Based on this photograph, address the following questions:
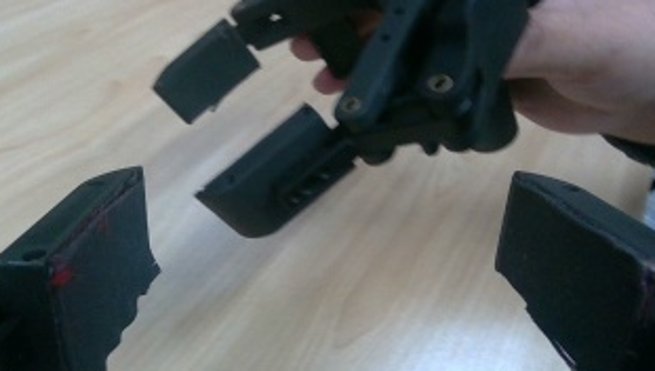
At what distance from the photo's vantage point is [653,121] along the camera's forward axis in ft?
0.603

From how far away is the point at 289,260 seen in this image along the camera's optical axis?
0.259m

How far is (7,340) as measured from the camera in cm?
5.9

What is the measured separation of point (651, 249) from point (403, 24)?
8.0 centimetres

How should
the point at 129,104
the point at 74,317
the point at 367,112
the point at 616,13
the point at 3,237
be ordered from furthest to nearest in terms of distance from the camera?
the point at 129,104 → the point at 3,237 → the point at 616,13 → the point at 367,112 → the point at 74,317

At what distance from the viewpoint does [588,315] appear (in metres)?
0.079

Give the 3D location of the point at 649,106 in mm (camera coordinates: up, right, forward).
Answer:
(28, 115, 175)

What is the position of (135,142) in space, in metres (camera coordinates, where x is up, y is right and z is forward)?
(0.028, -0.123, 0.283)

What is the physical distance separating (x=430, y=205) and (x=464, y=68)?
20.2 cm

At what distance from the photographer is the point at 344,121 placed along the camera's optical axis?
0.380 ft

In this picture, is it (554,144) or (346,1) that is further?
(554,144)

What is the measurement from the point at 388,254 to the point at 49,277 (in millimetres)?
231

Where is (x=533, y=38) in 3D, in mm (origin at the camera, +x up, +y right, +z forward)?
(44, 61, 142)

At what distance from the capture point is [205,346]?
0.717 ft

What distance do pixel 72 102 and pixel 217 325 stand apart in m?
0.182

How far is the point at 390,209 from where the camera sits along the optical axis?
0.980 ft

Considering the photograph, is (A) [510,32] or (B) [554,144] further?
(B) [554,144]

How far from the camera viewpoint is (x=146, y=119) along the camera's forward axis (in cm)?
29.7

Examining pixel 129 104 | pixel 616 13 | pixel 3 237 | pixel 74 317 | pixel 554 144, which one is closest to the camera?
pixel 74 317

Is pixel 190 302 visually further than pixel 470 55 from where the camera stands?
Yes

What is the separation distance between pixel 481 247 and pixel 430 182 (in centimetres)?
5.4

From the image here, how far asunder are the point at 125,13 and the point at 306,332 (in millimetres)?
293

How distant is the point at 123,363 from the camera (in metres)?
0.205
